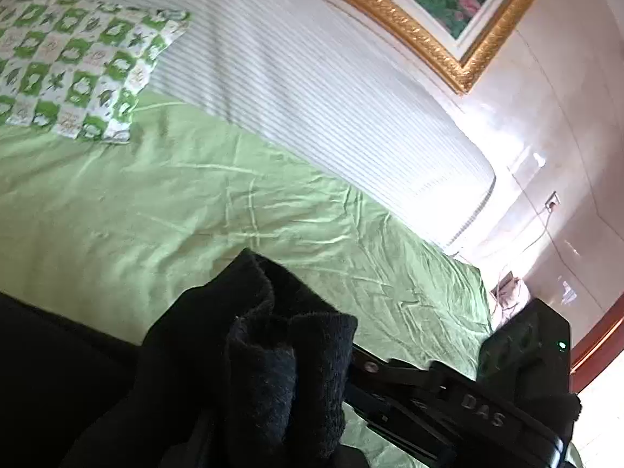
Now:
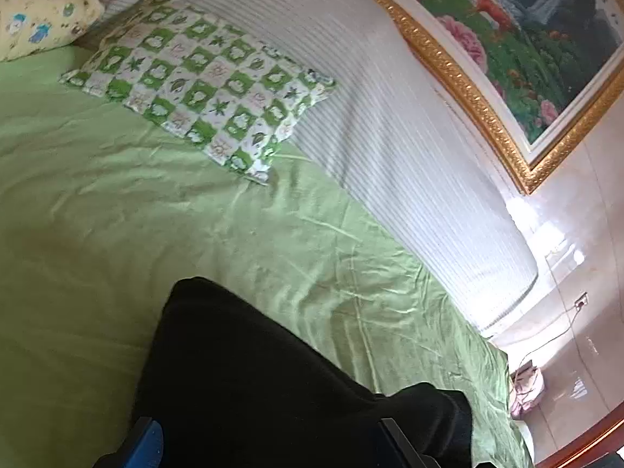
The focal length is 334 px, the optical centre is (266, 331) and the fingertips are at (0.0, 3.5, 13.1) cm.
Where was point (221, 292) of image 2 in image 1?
out of view
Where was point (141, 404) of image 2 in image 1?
out of view
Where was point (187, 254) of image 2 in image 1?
[1, 247]
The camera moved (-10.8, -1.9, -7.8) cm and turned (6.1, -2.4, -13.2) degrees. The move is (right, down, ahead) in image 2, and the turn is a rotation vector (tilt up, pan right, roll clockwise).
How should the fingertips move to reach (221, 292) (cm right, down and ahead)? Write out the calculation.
In image 1: out of view, so can't triangulate
Estimated depth ≈ 19.1 cm
Right of the camera = (x - centre x) × depth / focal length = (221 - 266) × 19.1 / 334 = -2.6 cm
Down from the camera = (y - centre y) × depth / focal length = (292 - 331) × 19.1 / 334 = -2.2 cm
Offset = (right, down, depth) - fingertips = (-2.6, -2.2, 19.1) - (0.0, 3.5, 13.1) = (-2.6, -5.7, 6.0) cm
Between the fingers? no
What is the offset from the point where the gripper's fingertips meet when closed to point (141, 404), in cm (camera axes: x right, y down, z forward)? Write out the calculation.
In image 1: out of view, so can't triangulate
Estimated depth ≈ 14.5 cm
Right of the camera ≈ -5.8 cm
Down from the camera ≈ 3.4 cm
Offset = (right, down, depth) - fingertips = (-5.8, 3.4, 14.5) - (0.0, 3.5, 13.1) = (-5.8, -0.1, 1.4) cm
Between the fingers? no
